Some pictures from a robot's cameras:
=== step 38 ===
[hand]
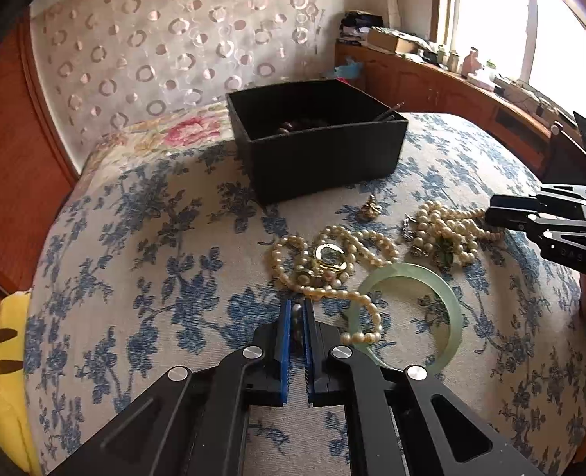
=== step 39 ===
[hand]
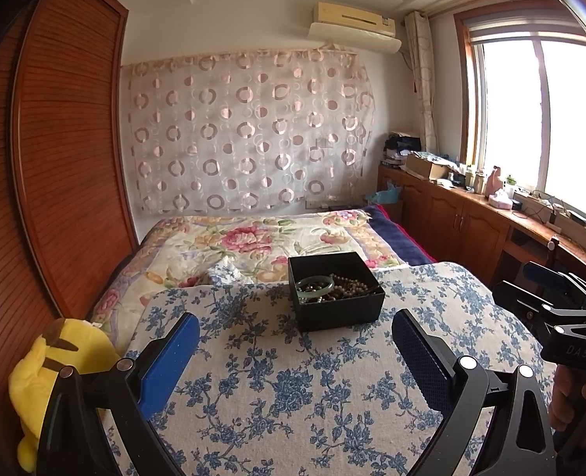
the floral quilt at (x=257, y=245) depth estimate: 119.1 cm
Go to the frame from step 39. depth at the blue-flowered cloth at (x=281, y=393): 24.0 cm
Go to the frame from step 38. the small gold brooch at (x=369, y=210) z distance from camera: 16.8 cm
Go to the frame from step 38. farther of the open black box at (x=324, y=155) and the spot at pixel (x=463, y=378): the open black box at (x=324, y=155)
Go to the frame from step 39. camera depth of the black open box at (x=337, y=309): 31.7 cm
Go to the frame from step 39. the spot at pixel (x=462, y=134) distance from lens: 151.8 cm
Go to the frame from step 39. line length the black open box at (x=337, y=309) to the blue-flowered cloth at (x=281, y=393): 13.6 cm
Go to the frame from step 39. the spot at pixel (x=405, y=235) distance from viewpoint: 125.3 cm
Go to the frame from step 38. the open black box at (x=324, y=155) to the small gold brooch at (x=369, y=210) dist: 5.1 cm
